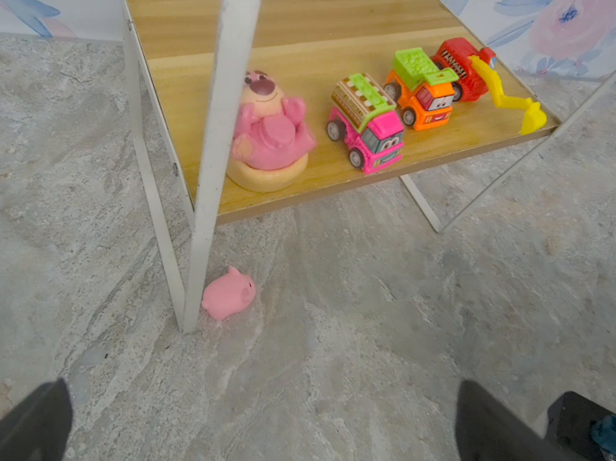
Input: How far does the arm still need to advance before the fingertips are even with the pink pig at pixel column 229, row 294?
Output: 187 mm
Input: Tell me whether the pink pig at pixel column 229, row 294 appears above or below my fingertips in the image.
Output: Above
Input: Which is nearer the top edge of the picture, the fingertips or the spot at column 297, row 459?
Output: The fingertips
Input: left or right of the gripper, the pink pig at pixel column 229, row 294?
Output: Left
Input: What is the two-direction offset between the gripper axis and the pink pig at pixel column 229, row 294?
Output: 21 mm to the left and 138 mm down
